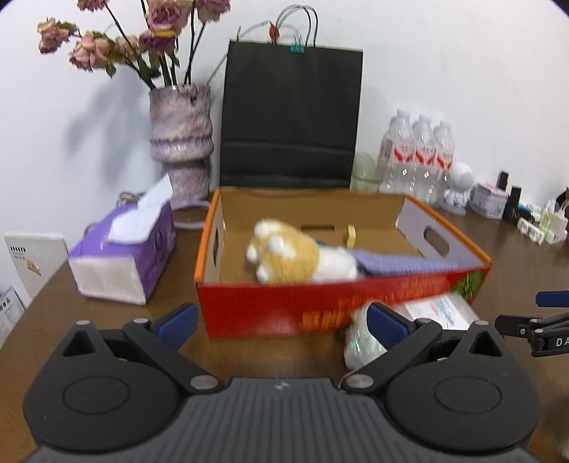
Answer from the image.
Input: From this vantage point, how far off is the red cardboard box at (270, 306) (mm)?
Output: I'd say 215 mm.
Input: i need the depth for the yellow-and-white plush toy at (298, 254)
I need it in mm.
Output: It's roughly 239 mm from the lens.
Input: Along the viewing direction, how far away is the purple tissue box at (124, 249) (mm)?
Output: Maybe 235 mm.
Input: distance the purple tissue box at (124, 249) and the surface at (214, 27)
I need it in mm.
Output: Best guess: 510 mm.
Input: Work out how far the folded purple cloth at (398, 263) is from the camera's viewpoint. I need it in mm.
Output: It's about 242 mm away.
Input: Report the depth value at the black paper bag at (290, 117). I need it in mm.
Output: Approximately 448 mm.
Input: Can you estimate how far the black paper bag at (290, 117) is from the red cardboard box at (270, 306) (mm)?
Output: Approximately 361 mm.
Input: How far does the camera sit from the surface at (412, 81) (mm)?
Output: Its depth is about 501 mm.
